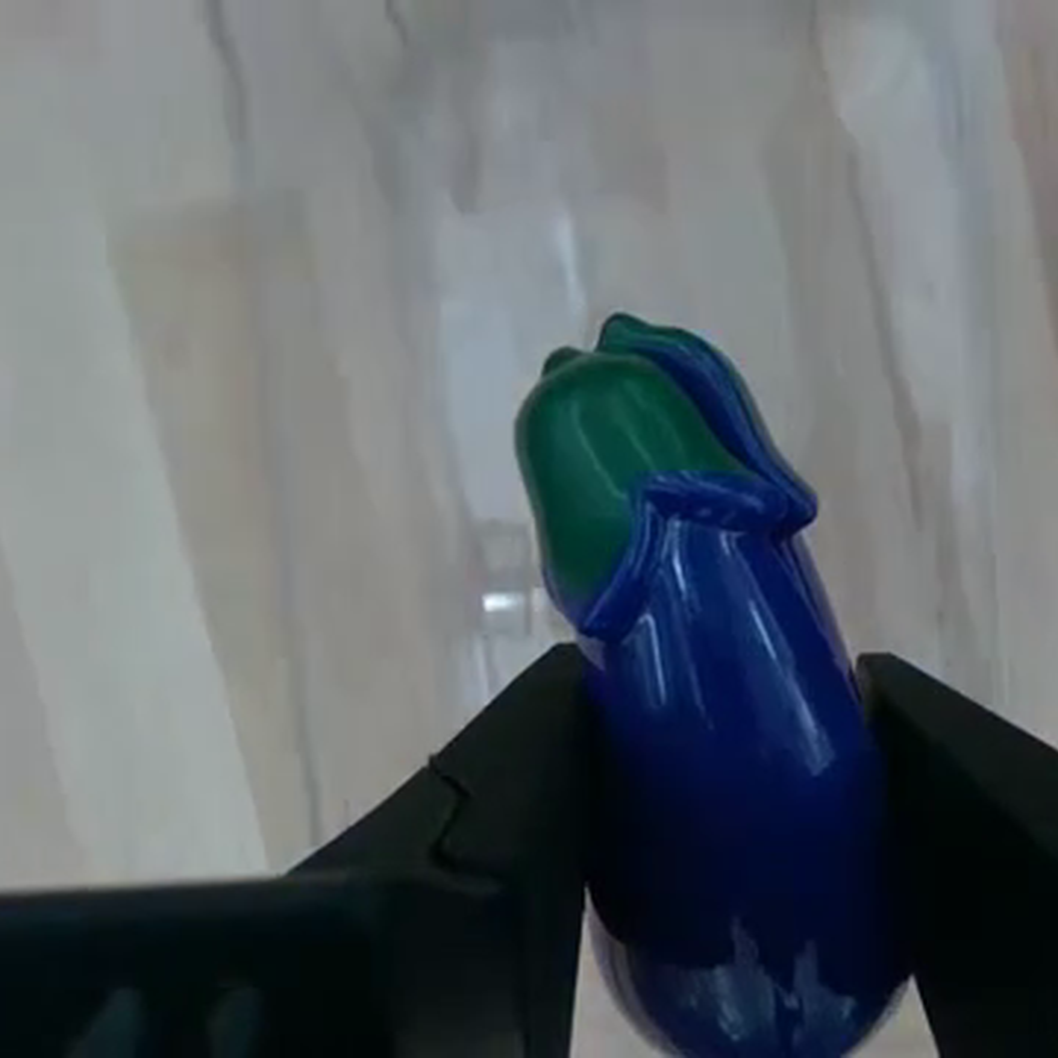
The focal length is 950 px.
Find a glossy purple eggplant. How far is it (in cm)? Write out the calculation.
Position in the image: (753, 959)
Opposite edges: (597, 706), (847, 667)
Apparent size = sqrt((847 - 597)^2 + (706 - 667)^2) = 253 px
Actual size ≈ 2.5 cm
Depth = focal length * actual size / apparent size = 950 * 2.5 / 253 = 9.4 cm
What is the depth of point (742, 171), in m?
0.248
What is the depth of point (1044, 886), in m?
0.065
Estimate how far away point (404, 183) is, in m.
0.245
